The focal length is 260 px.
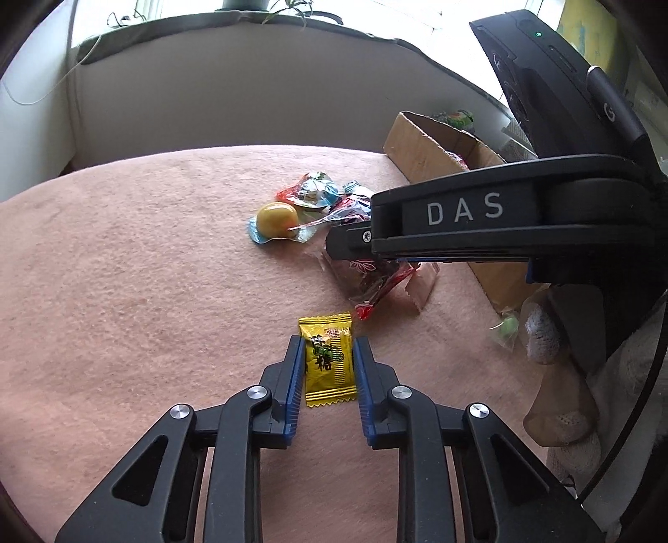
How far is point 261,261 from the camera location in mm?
153

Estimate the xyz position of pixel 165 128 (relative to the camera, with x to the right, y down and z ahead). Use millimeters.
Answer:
(-415, -380, 475)

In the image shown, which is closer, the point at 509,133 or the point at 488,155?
the point at 488,155

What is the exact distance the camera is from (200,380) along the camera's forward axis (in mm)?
102

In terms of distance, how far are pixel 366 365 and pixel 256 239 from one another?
0.346ft

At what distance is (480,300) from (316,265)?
13.4 centimetres

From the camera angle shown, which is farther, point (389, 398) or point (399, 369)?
point (399, 369)

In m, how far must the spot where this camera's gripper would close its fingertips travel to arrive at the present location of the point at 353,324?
0.02

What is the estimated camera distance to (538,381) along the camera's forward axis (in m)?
0.14

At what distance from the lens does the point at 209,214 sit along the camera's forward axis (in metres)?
0.17

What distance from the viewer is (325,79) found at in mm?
527

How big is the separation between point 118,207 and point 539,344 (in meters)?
0.27

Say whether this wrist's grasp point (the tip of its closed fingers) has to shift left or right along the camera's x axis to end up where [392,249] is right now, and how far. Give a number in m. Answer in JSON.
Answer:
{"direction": "right", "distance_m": 0.018}

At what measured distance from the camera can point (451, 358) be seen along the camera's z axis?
141mm

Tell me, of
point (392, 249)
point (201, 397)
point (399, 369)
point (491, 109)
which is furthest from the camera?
point (491, 109)

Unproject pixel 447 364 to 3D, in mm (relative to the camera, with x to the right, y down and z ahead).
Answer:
(72, 53, 138)

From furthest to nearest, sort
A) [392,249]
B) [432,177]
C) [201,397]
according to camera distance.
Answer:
[432,177] > [201,397] > [392,249]

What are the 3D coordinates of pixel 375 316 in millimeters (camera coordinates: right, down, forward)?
(28, 23, 149)

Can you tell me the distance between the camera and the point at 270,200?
18.8 cm

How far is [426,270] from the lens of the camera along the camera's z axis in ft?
0.56

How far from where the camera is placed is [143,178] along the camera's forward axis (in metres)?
0.17

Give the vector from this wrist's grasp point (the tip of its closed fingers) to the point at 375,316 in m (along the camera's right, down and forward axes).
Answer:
(0.027, -0.012, 0.018)

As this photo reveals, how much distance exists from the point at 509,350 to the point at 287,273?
17.3 centimetres

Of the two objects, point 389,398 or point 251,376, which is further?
point 251,376

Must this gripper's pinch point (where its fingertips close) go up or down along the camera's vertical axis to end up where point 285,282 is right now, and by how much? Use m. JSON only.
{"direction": "up", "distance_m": 0.032}

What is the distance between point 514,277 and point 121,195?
1.058ft

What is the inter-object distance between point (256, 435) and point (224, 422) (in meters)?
0.01
